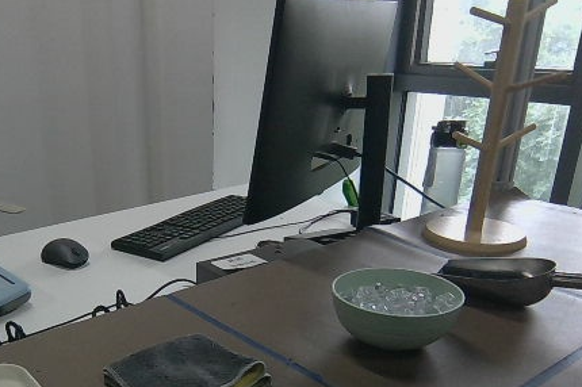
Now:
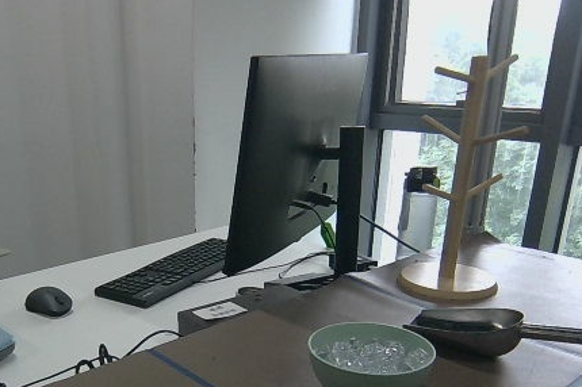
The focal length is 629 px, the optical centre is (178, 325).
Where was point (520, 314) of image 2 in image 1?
[552, 263]
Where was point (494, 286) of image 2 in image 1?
[524, 239]
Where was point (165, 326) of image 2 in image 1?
[183, 276]
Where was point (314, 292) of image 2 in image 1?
[336, 244]
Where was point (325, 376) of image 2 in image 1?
[349, 320]
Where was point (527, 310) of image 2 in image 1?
[558, 261]
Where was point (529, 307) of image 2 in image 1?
[560, 260]
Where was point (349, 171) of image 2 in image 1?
[377, 118]
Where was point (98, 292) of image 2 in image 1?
[114, 246]
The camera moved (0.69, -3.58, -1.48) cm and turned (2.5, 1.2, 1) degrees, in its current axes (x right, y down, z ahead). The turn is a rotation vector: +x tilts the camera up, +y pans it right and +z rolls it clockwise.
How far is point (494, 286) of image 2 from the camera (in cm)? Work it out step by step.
Same point in image 1: (524, 239)
Lens distortion: small
Without the rotation = (524, 239) rotated by (-2.5, -1.2, -1) degrees = (504, 262)
Disparity in y = 262 - 286 = -24 px
Pixels from centre = 262 - 325 = -63 px
Depth = (focal length * move down - pixels from centre * move ahead) / disparity = (629 * (-3.58) - (-63) * (-1.48)) / (-24) = (-2251.82 - 93.24) / (-24) = -2345.06 / (-24) = 97.7 cm
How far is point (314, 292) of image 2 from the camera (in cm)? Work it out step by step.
Same point in image 1: (336, 244)
Lens distortion: small
Without the rotation = (336, 244) rotated by (-2.5, -1.2, -1) degrees = (320, 269)
Disparity in y = 269 - 292 = -23 px
Pixels from centre = 269 - 325 = -56 px
Depth = (focal length * move down - pixels from centre * move ahead) / disparity = (629 * (-3.58) - (-56) * (-1.48)) / (-23) = (-2251.82 - 82.88) / (-23) = -2334.7 / (-23) = 101.5 cm
